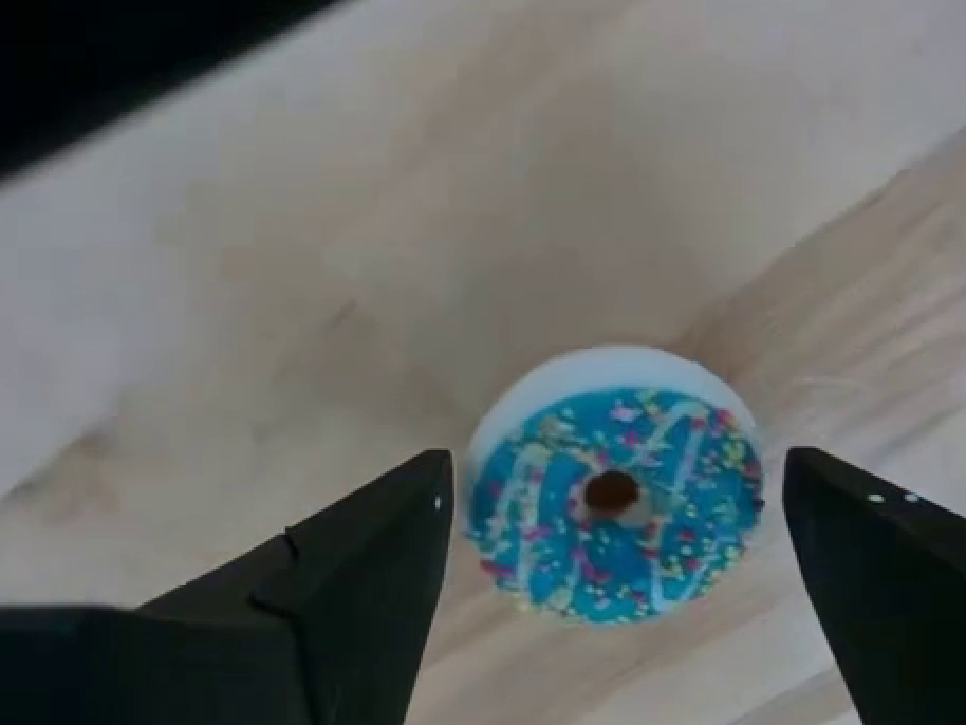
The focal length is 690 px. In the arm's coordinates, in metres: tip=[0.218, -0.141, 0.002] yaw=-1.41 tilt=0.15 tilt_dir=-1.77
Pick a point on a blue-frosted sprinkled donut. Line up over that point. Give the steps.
Blue-frosted sprinkled donut: at (603, 569)
Going straight down, the gripper lands at: (626, 484)
Offset right in the picture ~ -0.004 m
Offset up in the picture ~ -0.014 m
Picture right, in the arm's axes = (cos(yaw), sin(yaw)) = (cos(-1.41), sin(-1.41)) = (0.160, -0.987)
Picture up, in the arm's axes = (-sin(yaw), cos(yaw)) = (0.987, 0.160)
Move = offset right * picture right + offset up * picture up = -0.004 * (0.160, -0.987) + (-0.014) * (0.987, 0.160) = (-0.014, 0.002) m
Goal = tip + move = (0.218, -0.141) + (-0.014, 0.002) = (0.204, -0.139) m
Length of the move = sqrt((-0.014)**2 + 0.002**2) = 0.014 m
Lined up already (within 0.02 m)? 0.014 < 0.02, so yes
